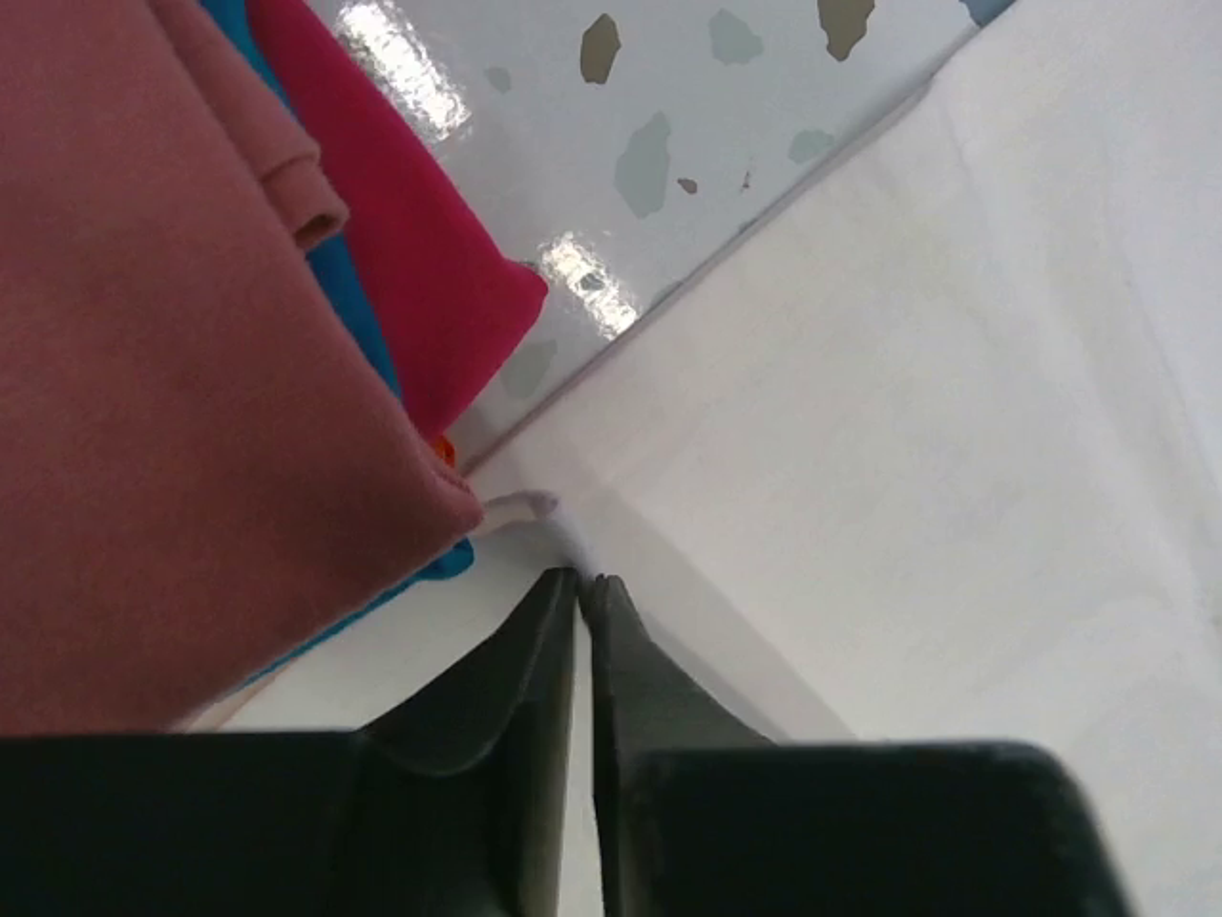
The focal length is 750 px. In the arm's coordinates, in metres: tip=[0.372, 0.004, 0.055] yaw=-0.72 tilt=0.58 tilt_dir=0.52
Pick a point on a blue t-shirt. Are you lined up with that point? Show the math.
Blue t-shirt: pixel (373, 325)
Where the gripper would land: (552, 509)
Gap right in the picture ≈ -0.037 m
Gap up in the picture ≈ 0.051 m
Picture right, in the arm's axes = (cos(yaw), sin(yaw)) = (cos(-0.72), sin(-0.72)) = (0.752, -0.659)
Picture up, in the arm's axes = (-sin(yaw), cos(yaw)) = (0.659, 0.752)
Move = gap right × picture right + gap up × picture up = -0.037 × (0.752, -0.659) + 0.051 × (0.659, 0.752) = (0.006, 0.063) m
Target = tip + move = (0.372, 0.004) + (0.006, 0.063) = (0.378, 0.067) m
Length of the move = √(0.006² + 0.063²) = 0.063 m
Lined up (within 0.02 m)? 0.063 ≥ 0.02, so no
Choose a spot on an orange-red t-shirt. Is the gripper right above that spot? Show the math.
Orange-red t-shirt: pixel (411, 249)
Where the gripper would land: (552, 509)
Gap right in the picture ≈ -0.030 m
Gap up in the picture ≈ 0.064 m
Picture right, in the arm's axes = (cos(yaw), sin(yaw)) = (cos(-0.72), sin(-0.72)) = (0.752, -0.659)
Picture up, in the arm's axes = (-sin(yaw), cos(yaw)) = (0.659, 0.752)
Move = gap right × picture right + gap up × picture up = -0.030 × (0.752, -0.659) + 0.064 × (0.659, 0.752) = (0.020, 0.068) m
Target = tip + move = (0.372, 0.004) + (0.020, 0.068) = (0.392, 0.072) m
Length of the move = √(0.020² + 0.068²) = 0.071 m
Lined up (within 0.02 m)? 0.071 ≥ 0.02, so no
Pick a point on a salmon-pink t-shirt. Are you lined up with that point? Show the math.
Salmon-pink t-shirt: pixel (172, 383)
Where the gripper would land: (552, 509)
Gap right in the picture ≈ -0.053 m
Gap up in the picture ≈ 0.051 m
Picture right, in the arm's axes = (cos(yaw), sin(yaw)) = (cos(-0.72), sin(-0.72)) = (0.752, -0.659)
Picture up, in the arm's axes = (-sin(yaw), cos(yaw)) = (0.659, 0.752)
Move = gap right × picture right + gap up × picture up = -0.053 × (0.752, -0.659) + 0.051 × (0.659, 0.752) = (-0.006, 0.073) m
Target = tip + move = (0.372, 0.004) + (-0.006, 0.073) = (0.366, 0.077) m
Length of the move = √((-0.006)² + 0.073²) = 0.073 m
Lined up (within 0.02 m)? 0.073 ≥ 0.02, so no
